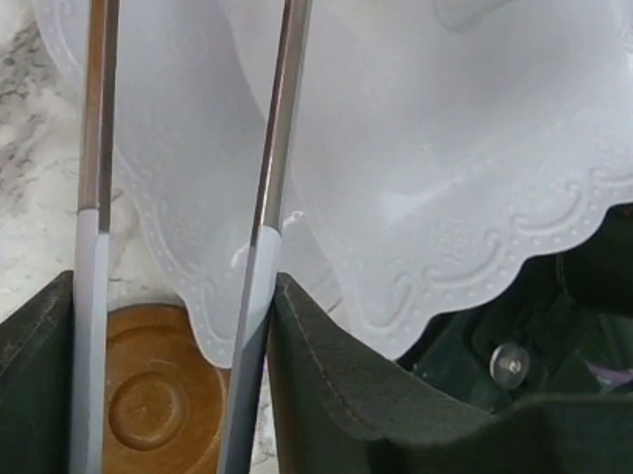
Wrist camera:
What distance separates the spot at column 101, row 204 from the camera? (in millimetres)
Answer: Around 126 millimetres
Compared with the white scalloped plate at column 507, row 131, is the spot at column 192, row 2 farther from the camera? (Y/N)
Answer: Y
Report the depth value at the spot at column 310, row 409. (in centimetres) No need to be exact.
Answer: Around 9 centimetres
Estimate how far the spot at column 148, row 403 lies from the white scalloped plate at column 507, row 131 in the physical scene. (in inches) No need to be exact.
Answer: Around 8 inches
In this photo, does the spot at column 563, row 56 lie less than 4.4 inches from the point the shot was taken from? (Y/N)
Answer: N
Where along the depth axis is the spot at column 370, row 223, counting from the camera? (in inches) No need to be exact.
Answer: Around 9 inches
